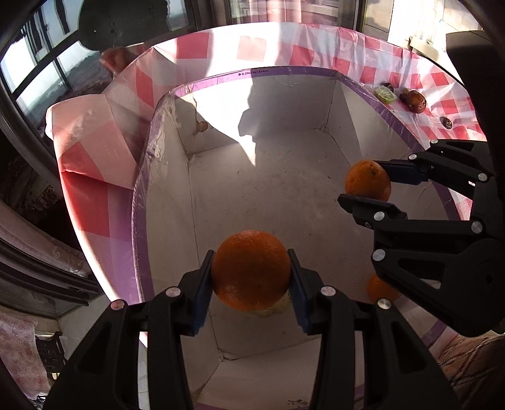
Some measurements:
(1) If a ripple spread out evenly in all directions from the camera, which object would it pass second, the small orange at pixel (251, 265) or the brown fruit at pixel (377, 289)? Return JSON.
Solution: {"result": "the brown fruit"}
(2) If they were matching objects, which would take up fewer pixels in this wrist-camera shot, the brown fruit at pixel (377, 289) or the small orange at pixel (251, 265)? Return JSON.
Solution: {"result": "the brown fruit"}
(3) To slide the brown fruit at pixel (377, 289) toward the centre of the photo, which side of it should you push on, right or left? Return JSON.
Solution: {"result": "right"}
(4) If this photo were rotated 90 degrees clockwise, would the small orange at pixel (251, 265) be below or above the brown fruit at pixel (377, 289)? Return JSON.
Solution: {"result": "above"}
